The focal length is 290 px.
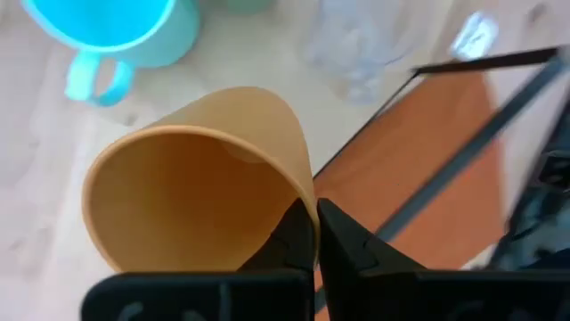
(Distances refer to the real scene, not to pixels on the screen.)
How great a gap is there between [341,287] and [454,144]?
13.20 inches

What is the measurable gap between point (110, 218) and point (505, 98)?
1.385 ft

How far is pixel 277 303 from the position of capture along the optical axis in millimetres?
36

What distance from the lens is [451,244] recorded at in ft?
1.20

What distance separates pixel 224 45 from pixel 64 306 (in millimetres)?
334

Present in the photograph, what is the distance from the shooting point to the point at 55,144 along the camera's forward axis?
0.29 metres

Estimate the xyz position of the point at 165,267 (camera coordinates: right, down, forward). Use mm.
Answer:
(-47, 40, 111)

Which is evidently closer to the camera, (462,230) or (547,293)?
(547,293)

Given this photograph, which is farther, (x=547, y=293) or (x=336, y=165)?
(x=336, y=165)

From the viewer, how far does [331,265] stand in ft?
0.25

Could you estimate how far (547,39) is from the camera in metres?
0.34

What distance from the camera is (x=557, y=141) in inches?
14.34

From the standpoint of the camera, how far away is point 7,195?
295mm

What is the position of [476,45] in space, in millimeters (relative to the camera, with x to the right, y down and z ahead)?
(217, -135, 328)

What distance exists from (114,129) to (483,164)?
0.43m

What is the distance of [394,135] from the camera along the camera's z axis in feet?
1.10

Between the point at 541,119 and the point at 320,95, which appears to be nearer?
the point at 320,95

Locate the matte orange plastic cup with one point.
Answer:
(200,182)
